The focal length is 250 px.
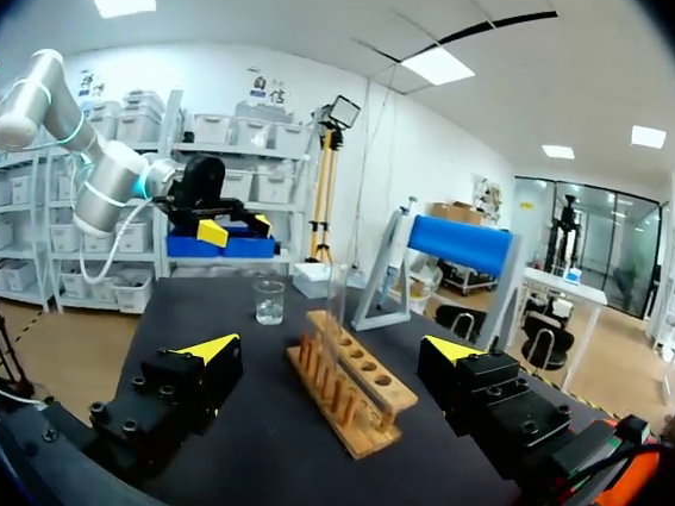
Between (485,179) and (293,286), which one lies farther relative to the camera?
(485,179)

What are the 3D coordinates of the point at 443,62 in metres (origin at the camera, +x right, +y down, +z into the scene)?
(1.083, -1.914, 1.825)

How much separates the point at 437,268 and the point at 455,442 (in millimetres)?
3218

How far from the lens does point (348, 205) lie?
2.810 m

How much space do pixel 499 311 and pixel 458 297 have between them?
10.424ft

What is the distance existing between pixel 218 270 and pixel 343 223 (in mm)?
1454

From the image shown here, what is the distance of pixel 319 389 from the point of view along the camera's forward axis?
0.323 meters

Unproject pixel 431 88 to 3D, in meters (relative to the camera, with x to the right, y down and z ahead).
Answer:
(1.204, -2.074, 2.527)

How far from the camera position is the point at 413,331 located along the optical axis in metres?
0.557

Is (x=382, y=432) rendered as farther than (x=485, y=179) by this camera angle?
No

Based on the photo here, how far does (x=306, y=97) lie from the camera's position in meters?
2.281

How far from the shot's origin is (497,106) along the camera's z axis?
243.5 cm

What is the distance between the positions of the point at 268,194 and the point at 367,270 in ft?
5.818

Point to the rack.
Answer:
(343,403)

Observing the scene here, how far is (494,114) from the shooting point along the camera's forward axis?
270.7cm

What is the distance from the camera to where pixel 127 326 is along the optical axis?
134.3 cm

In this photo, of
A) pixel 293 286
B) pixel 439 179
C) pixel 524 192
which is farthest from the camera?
pixel 524 192

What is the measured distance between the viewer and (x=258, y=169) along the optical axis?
173.1cm
